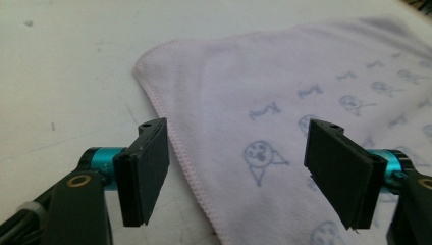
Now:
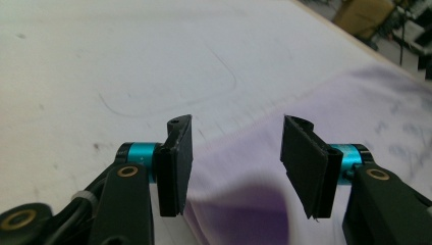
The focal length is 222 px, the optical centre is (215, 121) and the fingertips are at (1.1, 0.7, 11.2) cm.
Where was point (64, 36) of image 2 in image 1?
[81, 22]
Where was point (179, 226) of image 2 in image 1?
out of view
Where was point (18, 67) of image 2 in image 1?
[24, 68]
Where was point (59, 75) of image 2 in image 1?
[74, 77]
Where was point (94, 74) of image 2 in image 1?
[118, 75]
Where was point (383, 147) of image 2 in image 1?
out of view
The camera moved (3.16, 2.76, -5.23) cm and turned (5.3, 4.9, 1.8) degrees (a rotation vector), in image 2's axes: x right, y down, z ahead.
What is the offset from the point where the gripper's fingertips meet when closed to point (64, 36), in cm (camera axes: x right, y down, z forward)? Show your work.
In image 1: (81, 22)
Lens distortion: small
Corrected for the turn = (81, 22) rotated by (-5.3, -4.9, -1.8) degrees = (56, 45)
Parallax in y = 45 - 36 = 9 px, too small to triangulate
Depth by eye ≈ 23.0 cm
Right of the camera ≈ -15.8 cm
Down from the camera ≈ -9.0 cm
Offset = (right, down, depth) - fingertips = (-15.8, -9.0, 23.0) - (1.1, 0.7, 11.2) = (-16.9, -9.7, 11.8) cm
Between the fingers? no
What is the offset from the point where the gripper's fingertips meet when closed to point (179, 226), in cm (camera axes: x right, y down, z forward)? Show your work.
In image 1: out of view, so can't triangulate
Depth by eye ≈ 13.9 cm
Right of the camera = (x - centre x) · depth / focal length = (179 - 215) · 13.9 / 222 = -2.3 cm
Down from the camera = (y - centre y) · depth / focal length = (226 - 121) · 13.9 / 222 = 6.6 cm
Offset = (right, down, depth) - fingertips = (-2.3, 6.6, 13.9) - (1.1, 0.7, 11.2) = (-3.4, 5.9, 2.7) cm
Between the fingers? no
